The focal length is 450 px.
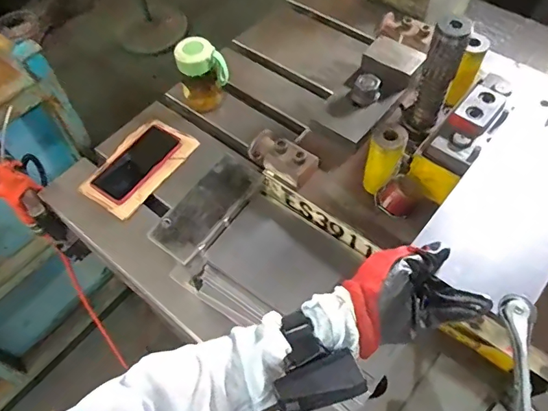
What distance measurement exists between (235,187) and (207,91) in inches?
12.73

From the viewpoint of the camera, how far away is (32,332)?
4.695 feet

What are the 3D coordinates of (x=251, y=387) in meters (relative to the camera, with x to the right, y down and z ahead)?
(-0.018, 0.147, 0.354)

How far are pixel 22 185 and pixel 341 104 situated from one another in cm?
56.7

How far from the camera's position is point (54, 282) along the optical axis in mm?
1413

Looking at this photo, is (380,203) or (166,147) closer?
(380,203)

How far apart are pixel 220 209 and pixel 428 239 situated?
0.892 ft

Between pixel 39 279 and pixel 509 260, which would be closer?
pixel 509 260

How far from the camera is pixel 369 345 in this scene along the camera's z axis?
1.305 ft

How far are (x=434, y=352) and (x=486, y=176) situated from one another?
0.827 ft

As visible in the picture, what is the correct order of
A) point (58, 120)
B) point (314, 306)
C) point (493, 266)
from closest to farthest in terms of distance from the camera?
point (314, 306) → point (493, 266) → point (58, 120)

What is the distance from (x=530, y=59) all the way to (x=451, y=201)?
3.077ft

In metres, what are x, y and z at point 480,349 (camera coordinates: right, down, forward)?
(0.265, 0.185, 0.574)

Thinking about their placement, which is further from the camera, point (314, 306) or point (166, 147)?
point (166, 147)

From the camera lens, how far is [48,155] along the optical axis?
113.0 centimetres

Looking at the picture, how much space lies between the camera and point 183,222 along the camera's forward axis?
587 mm

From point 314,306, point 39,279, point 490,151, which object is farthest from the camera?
point 39,279

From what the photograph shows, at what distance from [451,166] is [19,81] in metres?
0.85

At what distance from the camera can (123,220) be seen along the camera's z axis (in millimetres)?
750

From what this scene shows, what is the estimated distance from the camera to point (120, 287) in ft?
5.44

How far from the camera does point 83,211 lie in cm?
79.1

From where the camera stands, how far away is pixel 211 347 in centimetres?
38.1

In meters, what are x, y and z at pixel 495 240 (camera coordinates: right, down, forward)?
(0.225, 0.037, 0.458)
